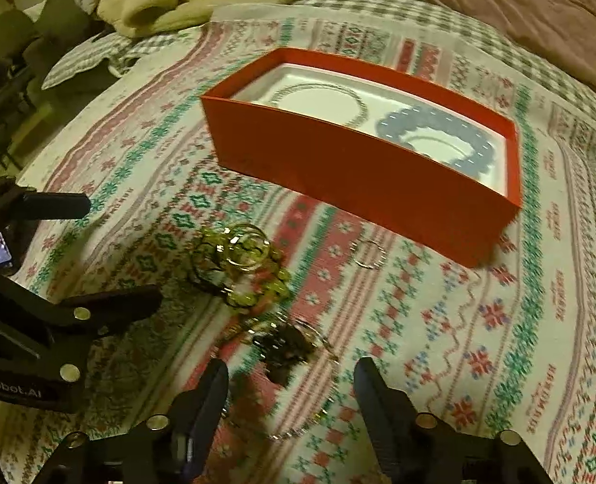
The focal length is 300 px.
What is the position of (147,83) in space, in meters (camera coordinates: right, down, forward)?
(-0.210, -0.237, 0.345)

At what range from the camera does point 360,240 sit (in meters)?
0.163

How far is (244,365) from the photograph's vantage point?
130 mm

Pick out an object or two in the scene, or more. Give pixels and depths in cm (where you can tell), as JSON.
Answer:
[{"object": "thin chain", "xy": [315, 420]}, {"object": "red box", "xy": [364, 171], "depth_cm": 14.5}, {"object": "dark pendant", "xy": [286, 345], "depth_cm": 13.1}]

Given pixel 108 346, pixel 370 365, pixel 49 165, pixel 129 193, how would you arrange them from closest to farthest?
pixel 370 365 → pixel 108 346 → pixel 129 193 → pixel 49 165

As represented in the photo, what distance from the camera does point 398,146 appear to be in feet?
0.405

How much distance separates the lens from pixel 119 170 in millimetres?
216

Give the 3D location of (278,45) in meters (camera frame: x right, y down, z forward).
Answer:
(-0.024, -0.276, 0.348)

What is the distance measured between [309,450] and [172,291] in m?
0.109

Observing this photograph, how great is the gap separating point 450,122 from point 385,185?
0.078m

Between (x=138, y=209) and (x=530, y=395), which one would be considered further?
(x=138, y=209)

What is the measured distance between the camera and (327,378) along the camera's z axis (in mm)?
125

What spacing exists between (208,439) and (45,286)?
0.185m

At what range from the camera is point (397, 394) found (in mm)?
81

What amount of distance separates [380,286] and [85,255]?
0.635ft

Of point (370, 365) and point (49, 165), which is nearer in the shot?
point (370, 365)

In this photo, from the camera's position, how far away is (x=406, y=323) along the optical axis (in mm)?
138

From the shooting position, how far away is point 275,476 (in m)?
0.098
